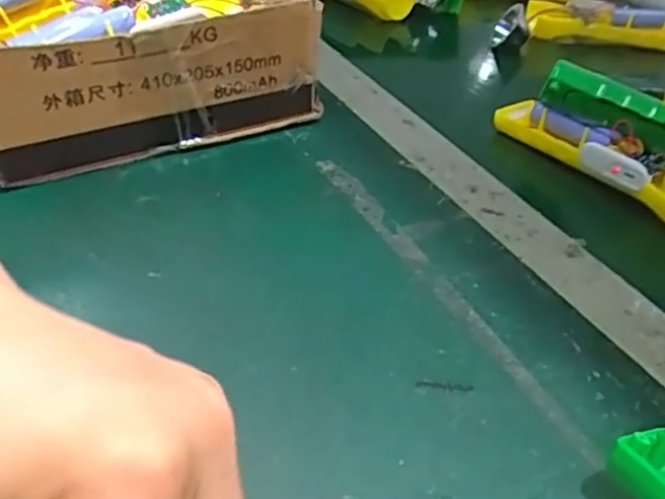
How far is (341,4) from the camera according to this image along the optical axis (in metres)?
0.667

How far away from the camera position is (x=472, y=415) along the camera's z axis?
280 millimetres

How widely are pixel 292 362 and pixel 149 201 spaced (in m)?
0.151

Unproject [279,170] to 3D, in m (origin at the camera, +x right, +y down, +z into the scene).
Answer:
(-0.034, -0.051, 0.427)

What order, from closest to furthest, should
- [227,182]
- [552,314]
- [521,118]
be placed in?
[552,314] < [227,182] < [521,118]

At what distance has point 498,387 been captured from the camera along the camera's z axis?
292 millimetres

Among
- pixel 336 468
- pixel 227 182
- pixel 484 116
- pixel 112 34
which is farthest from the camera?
pixel 484 116

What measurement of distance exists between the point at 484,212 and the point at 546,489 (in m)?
0.183

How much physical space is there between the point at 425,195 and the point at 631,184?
0.131m

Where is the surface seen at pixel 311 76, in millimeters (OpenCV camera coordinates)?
(-14, -116, 445)

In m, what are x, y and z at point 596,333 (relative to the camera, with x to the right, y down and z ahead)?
(0.131, 0.041, 0.322)

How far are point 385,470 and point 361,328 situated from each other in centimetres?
7.8

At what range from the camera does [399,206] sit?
1.283ft

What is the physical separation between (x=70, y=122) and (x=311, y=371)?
0.205 m

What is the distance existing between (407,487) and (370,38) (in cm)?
50.3

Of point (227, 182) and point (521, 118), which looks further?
point (521, 118)

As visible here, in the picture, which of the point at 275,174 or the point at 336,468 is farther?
the point at 275,174

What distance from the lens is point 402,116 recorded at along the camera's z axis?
0.482m

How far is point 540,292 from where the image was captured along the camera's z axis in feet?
1.123

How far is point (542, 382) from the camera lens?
295 millimetres

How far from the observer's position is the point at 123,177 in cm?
40.8

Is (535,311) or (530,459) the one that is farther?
(535,311)

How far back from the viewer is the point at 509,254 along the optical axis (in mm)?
367
